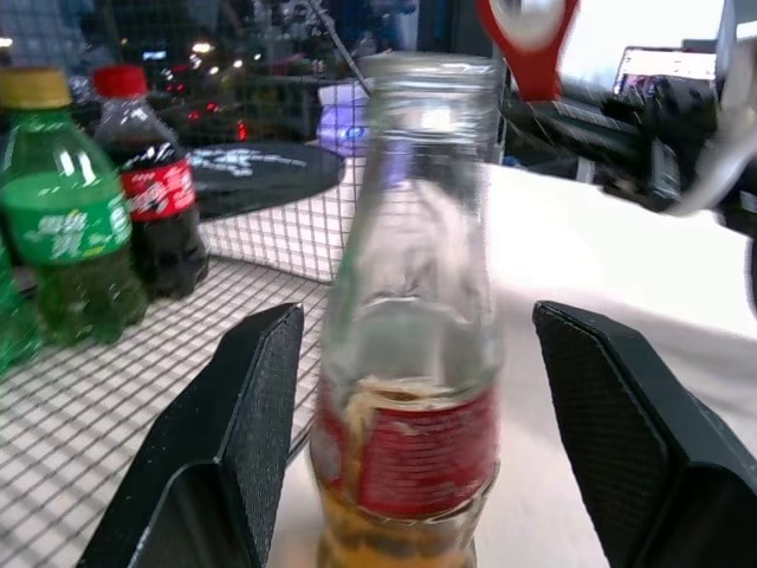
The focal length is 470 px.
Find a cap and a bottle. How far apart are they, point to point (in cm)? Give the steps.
Cap: pixel (27, 88), depth ≈ 22.5 cm
Bottle: pixel (169, 251), depth ≈ 32.6 cm
Offset in the image plane ≈ 7.7 cm
Depth offset = 32.6 - 22.5 = 10.1 cm
Total distance = √(offset in the image plane² + depth offset²) = √(7.7² + 10.1²) = 12.7 cm
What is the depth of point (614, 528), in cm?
7.0
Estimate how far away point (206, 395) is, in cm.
6.6
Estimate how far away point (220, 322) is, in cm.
32.4
